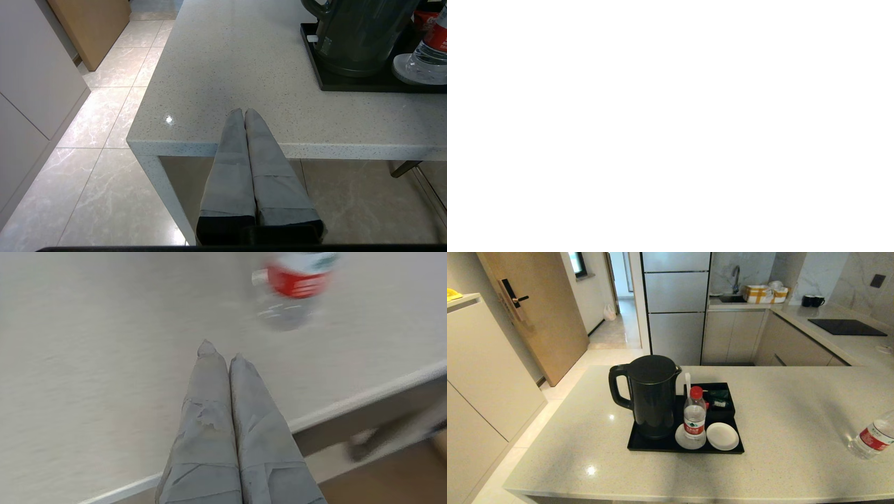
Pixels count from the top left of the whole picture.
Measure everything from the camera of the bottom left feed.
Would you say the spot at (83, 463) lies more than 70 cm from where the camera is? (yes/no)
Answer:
no
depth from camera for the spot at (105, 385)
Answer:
32.3 cm
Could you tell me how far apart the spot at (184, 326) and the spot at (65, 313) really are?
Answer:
12.8 cm
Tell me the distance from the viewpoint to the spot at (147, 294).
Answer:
37.2 cm
